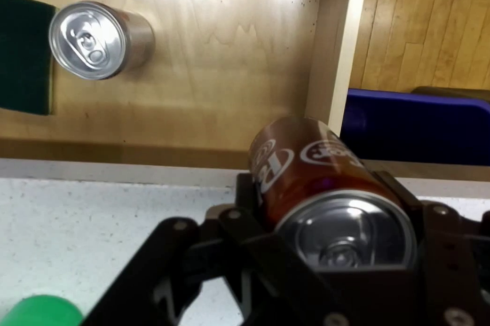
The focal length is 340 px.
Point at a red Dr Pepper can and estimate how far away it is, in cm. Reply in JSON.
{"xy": [335, 215], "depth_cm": 12.2}
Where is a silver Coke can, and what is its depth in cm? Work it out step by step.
Location: (102, 40)
Opposite edges: (90, 79), (111, 7)
Span in pixels = √((111 - 90)² + (79 - 7)²) = 75 px
Physical span ≈ 5.5 cm
Depth = focal length × physical span / span in pixels = 340 × 5.5 / 75 = 24.9 cm
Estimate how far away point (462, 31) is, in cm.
102.7
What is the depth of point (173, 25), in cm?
35.5
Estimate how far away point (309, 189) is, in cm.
12.4
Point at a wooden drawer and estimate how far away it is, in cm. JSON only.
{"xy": [250, 65], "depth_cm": 37.3}
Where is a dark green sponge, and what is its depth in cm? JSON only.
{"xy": [12, 61], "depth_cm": 34.3}
